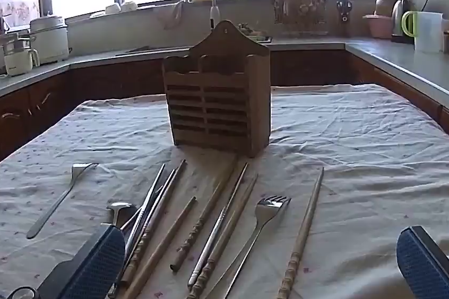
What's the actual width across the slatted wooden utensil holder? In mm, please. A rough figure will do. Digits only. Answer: 156
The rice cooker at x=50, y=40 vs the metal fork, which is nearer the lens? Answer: metal fork
